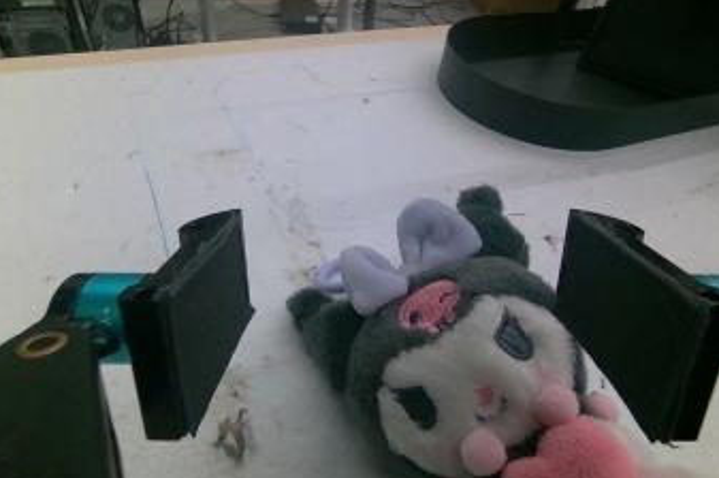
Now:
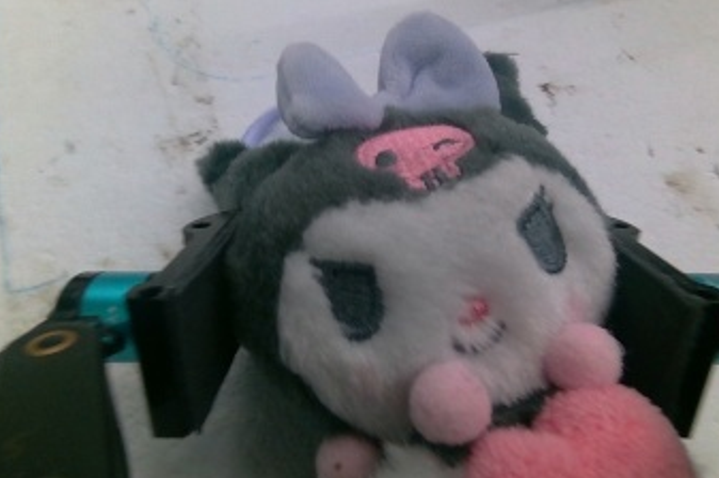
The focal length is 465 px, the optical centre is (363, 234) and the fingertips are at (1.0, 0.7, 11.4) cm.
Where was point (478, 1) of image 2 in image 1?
[493, 176]
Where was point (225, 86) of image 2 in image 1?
[327, 234]
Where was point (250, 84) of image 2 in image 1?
[345, 233]
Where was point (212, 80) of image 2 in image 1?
[317, 229]
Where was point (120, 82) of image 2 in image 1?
[253, 230]
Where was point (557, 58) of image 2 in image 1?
[553, 218]
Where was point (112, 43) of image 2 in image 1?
[242, 202]
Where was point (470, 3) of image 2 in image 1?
[487, 177]
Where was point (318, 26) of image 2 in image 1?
[384, 193]
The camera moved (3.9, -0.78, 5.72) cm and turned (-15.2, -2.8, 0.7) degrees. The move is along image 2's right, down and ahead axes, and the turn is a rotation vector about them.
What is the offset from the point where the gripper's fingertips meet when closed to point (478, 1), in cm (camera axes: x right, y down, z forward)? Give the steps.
Match in image 1: (493, 176)
Lens distortion: small
Without the rotation = (493, 176) rotated by (15.2, 2.8, -0.7) degrees = (527, 39)
Shift in x = 527 - 478 = 49 px
Pixels from centre = 527 - 363 = 164 px
Depth = (focal length * move right - pixels from centre * move ahead) / shift = (465 * 3.9 - 164 * 5.72) / 49 = (1813.5 - 938.08) / 49 = 875.42 / 49 = 17.9 cm
Right of the camera = (x - centre x) * depth / focal length = (478 - 363) * 17.9 / 465 = 4.4 cm
Down from the camera = (y - centre y) * depth / focal length = (1 - 234) * 17.9 / 465 = -9.0 cm
Offset = (right, down, depth) - fingertips = (4.4, -9.0, 17.9) - (1.0, 0.7, 11.4) = (3.4, -9.7, 6.5) cm
Is that point where the fingertips would close? no
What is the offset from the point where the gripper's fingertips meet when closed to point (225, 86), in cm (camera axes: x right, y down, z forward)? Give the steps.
Match in image 1: (327, 234)
Lens distortion: small
Without the rotation = (327, 234) rotated by (15.2, 2.8, -0.7) degrees = (348, 108)
Shift in x = 348 - 225 = 123 px
Pixels from centre = 348 - 363 = -15 px
Depth = (focal length * move right - pixels from centre * move ahead) / shift = (465 * 3.9 - (-15) * 5.72) / 123 = (1813.5 - (-85.8)) / 123 = 1899.3 / 123 = 15.4 cm
Right of the camera = (x - centre x) * depth / focal length = (225 - 363) * 15.4 / 465 = -4.6 cm
Down from the camera = (y - centre y) * depth / focal length = (86 - 234) * 15.4 / 465 = -4.9 cm
Offset = (right, down, depth) - fingertips = (-4.6, -4.9, 15.4) - (1.0, 0.7, 11.4) = (-5.6, -5.6, 4.0) cm
Is that point where the fingertips would close? no
